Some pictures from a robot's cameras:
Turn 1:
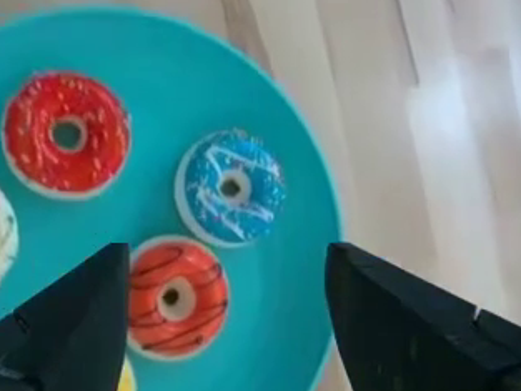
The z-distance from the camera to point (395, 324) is nine centimetres.
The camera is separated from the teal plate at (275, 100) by twenty-four centimetres.
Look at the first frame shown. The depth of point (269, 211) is twenty-three centimetres.
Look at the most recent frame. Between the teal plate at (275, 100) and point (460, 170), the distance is fourteen centimetres.
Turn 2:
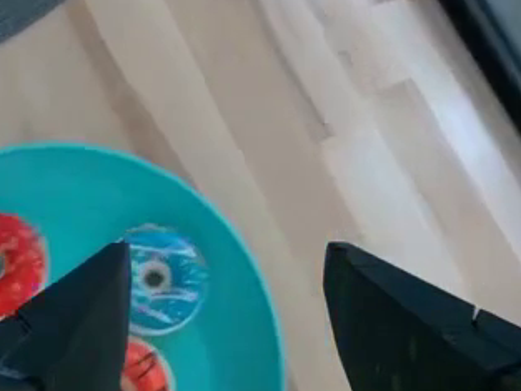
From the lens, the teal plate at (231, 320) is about twenty-five centimetres away.
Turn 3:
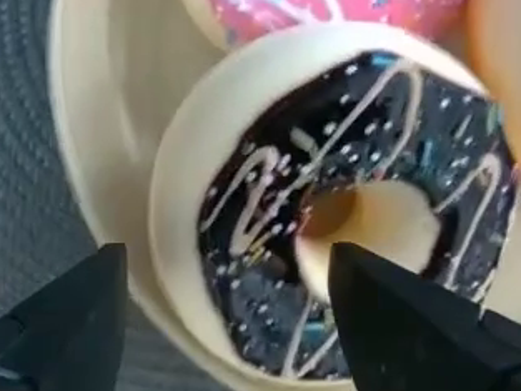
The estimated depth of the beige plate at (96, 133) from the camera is thirteen centimetres.
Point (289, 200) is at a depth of ten centimetres.
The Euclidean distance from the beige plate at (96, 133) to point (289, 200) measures six centimetres.
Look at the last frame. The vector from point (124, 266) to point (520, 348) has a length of six centimetres.
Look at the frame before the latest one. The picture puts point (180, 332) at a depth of twenty-five centimetres.
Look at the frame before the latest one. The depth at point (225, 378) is twenty-five centimetres.
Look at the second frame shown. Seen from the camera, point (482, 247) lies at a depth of thirty-four centimetres.
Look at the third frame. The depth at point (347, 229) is eleven centimetres.
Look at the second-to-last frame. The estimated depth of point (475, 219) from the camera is thirty-five centimetres.
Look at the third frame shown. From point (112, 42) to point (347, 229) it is seven centimetres.
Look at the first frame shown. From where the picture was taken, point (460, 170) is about thirty-three centimetres away.
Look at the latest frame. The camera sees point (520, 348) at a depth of seven centimetres.
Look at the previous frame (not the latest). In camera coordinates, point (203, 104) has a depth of thirty centimetres.
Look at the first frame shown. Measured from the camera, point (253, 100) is twenty-four centimetres away.
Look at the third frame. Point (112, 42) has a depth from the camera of thirteen centimetres.
